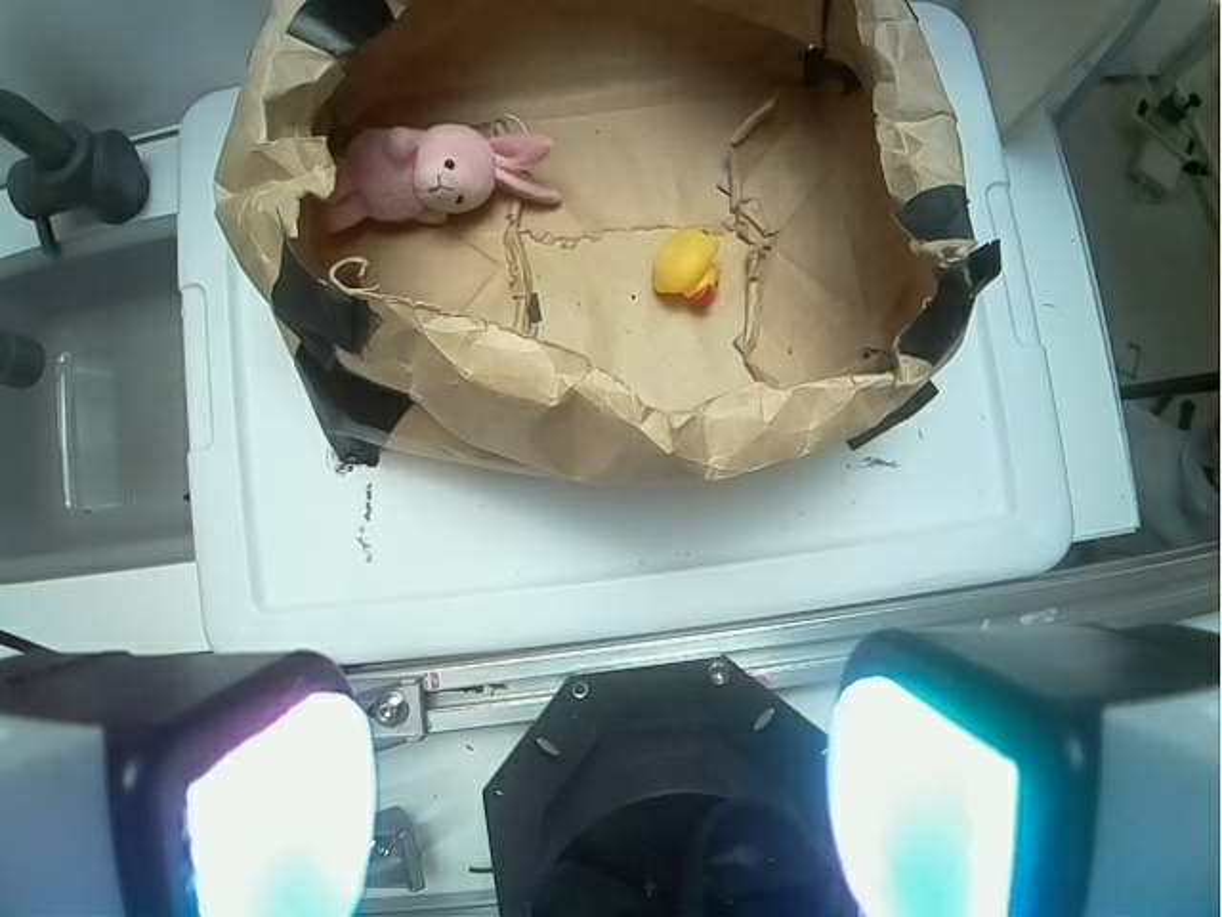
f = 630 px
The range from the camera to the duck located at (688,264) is 0.278 m.
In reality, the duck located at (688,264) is 0.029 m wide.
